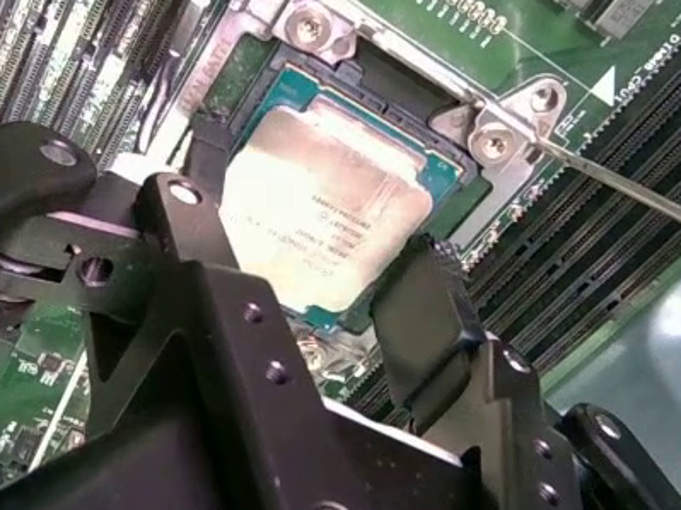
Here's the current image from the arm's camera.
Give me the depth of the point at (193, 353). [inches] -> Looks like 3.2 in.
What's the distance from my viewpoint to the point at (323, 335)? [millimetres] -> Looks like 175 mm.
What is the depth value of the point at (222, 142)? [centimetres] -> Somewhere near 13.4 cm.
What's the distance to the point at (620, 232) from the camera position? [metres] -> The depth is 0.168 m.
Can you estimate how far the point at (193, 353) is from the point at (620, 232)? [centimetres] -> 12.2 cm
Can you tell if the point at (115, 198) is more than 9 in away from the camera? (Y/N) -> N
